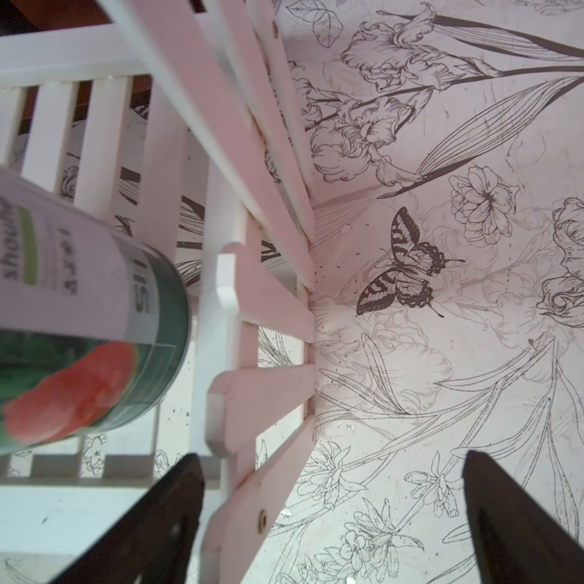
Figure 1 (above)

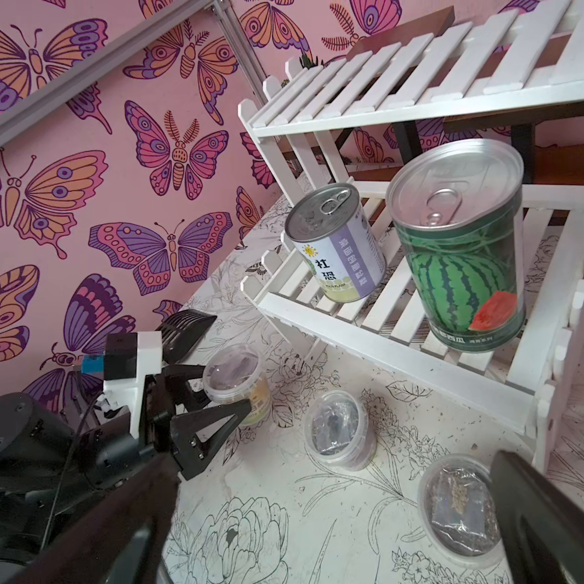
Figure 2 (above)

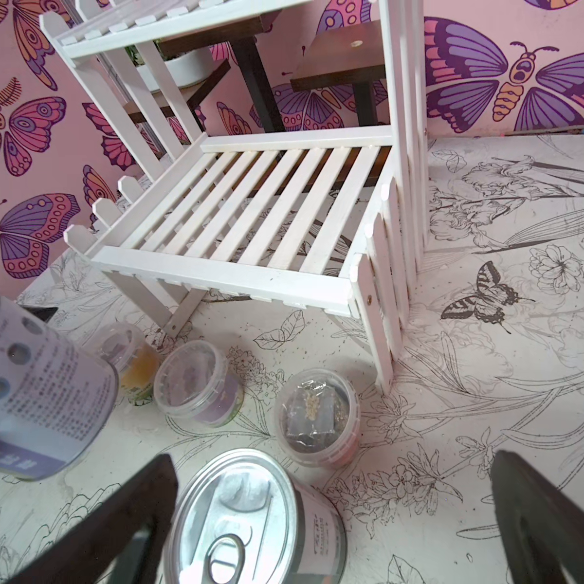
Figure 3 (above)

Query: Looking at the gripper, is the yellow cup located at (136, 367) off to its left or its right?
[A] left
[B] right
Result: A
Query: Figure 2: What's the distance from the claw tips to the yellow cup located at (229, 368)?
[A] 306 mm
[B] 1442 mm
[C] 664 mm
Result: A
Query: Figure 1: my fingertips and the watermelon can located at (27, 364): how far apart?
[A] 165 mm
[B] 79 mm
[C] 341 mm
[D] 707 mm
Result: B
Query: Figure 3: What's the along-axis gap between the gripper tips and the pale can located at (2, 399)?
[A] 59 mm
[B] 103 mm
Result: A
